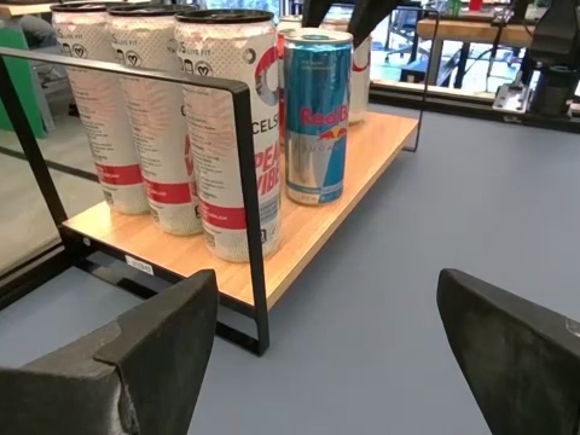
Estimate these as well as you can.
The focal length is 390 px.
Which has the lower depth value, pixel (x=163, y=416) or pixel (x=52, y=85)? Pixel (x=163, y=416).
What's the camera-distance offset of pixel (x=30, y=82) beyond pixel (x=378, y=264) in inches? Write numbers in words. Ninety inches.
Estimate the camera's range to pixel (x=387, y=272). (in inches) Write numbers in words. Fourteen inches.
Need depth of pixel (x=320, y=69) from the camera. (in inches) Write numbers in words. Eleven inches.
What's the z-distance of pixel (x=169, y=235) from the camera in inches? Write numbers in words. Twelve inches.
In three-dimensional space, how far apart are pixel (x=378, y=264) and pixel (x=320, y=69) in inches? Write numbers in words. Seven inches.
